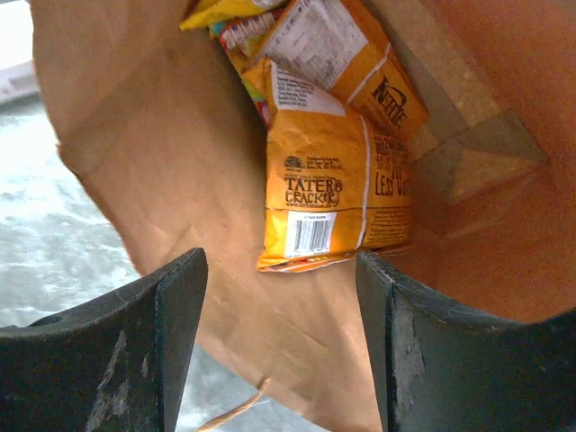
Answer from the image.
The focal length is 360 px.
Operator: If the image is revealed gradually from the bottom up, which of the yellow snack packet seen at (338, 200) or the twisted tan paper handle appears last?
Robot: The yellow snack packet
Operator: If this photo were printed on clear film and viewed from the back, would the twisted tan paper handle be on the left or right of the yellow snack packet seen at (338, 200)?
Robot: Right
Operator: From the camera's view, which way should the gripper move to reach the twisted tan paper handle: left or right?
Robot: Left
